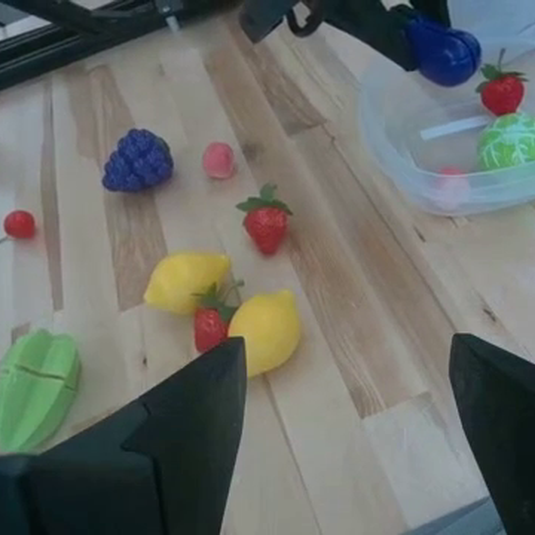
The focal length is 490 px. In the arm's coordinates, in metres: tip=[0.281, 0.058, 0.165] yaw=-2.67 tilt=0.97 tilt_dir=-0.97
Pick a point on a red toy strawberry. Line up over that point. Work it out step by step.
Red toy strawberry: at (501, 91)
Where the gripper would land: (383, 498)
Offset right in the picture ≈ 0.117 m
Offset up in the picture ≈ 0.283 m
Picture right, in the arm's axes = (cos(yaw), sin(yaw)) = (cos(-2.67), sin(-2.67)) = (-0.891, -0.454)
Picture up, in the arm's axes = (-sin(yaw), cos(yaw)) = (0.454, -0.891)
Move = offset right × picture right + offset up × picture up = 0.117 × (-0.891, -0.454) + 0.283 × (0.454, -0.891) = (0.024, -0.305) m
Target = tip + move = (0.281, 0.058) + (0.024, -0.305) = (0.305, -0.247) m
Distance to move = √(0.024² + (-0.305)²) = 0.306 m
Already lined up (within 0.02 m)? 0.306 ≥ 0.02, so no
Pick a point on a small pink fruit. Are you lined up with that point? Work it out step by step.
Small pink fruit: at (217, 155)
Where the gripper would land: (383, 498)
Offset right in the picture ≈ -0.117 m
Offset up in the picture ≈ 0.271 m
Picture right, in the arm's axes = (cos(yaw), sin(yaw)) = (cos(-2.67), sin(-2.67)) = (-0.891, -0.454)
Picture up, in the arm's axes = (-sin(yaw), cos(yaw)) = (0.454, -0.891)
Move = offset right × picture right + offset up × picture up = -0.117 × (-0.891, -0.454) + 0.271 × (0.454, -0.891) = (0.227, -0.188) m
Target = tip + move = (0.281, 0.058) + (0.227, -0.188) = (0.508, -0.130) m
Distance to move = √(0.227² + (-0.188)²) = 0.295 m
Lined up (within 0.02 m)? 0.295 ≥ 0.02, so no
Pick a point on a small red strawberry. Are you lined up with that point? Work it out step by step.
Small red strawberry: at (266, 210)
Where the gripper would land: (383, 498)
Offset right in the picture ≈ -0.067 m
Offset up in the picture ≈ 0.192 m
Picture right, in the arm's axes = (cos(yaw), sin(yaw)) = (cos(-2.67), sin(-2.67)) = (-0.891, -0.454)
Picture up, in the arm's axes = (-sin(yaw), cos(yaw)) = (0.454, -0.891)
Move = offset right × picture right + offset up × picture up = -0.067 × (-0.891, -0.454) + 0.192 × (0.454, -0.891) = (0.147, -0.141) m
Target = tip + move = (0.281, 0.058) + (0.147, -0.141) = (0.428, -0.083) m
Distance to move = √(0.147² + (-0.141)²) = 0.204 m
Lined up (within 0.02 m)? 0.204 ≥ 0.02, so no
